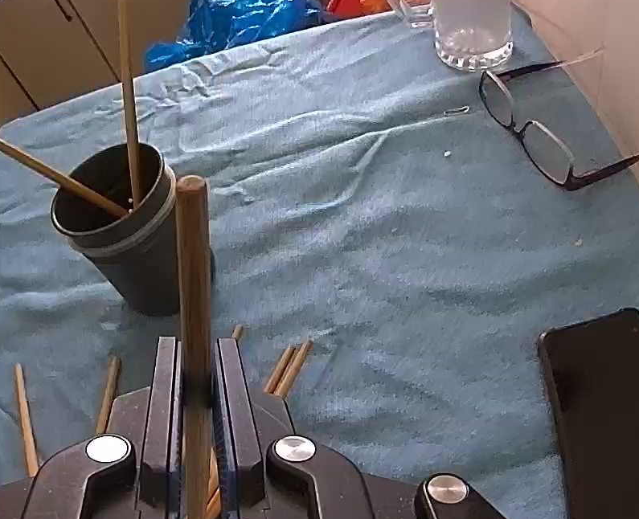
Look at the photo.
Quick one: the spot at (270,94) or the spot at (346,364), which is farther out from the camera? Use a full sentence.
=> Of the spot at (346,364) and the spot at (270,94), the more remote from the camera is the spot at (270,94).
Check if the spot at (18,216) is closer to camera than the spot at (33,98).
=> yes
How far does the camera sit from the spot at (436,83), in mm? Use a full sentence.
=> Seen from the camera, the spot at (436,83) lies at a depth of 426 mm.
How far away from the viewer does the spot at (571,446) sit, in mm? Use a full sentence.
=> The spot at (571,446) has a depth from the camera of 228 mm.
I need the actual distance from the spot at (546,252) to the spot at (18,216), not the on-screen one. (in mm) Use a full sentence.
=> Going straight from the spot at (546,252) to the spot at (18,216) covers 491 mm.
Range to the spot at (546,252), in mm? Use a full sentence.
=> The distance between the lens and the spot at (546,252) is 308 mm.
